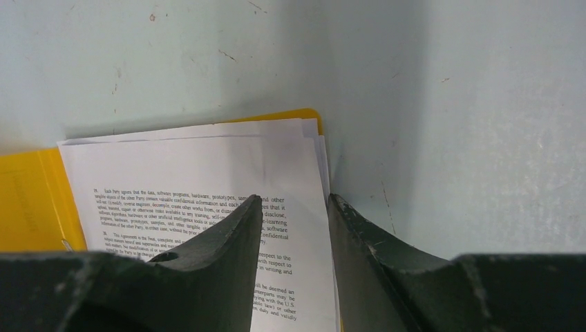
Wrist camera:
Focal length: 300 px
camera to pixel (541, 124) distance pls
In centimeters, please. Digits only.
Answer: 10.7
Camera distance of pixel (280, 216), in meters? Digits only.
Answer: 0.163
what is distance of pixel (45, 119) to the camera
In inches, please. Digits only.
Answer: 9.2
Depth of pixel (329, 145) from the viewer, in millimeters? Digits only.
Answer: 142
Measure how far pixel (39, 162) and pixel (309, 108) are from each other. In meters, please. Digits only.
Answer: 0.251
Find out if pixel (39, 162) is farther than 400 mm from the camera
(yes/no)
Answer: no
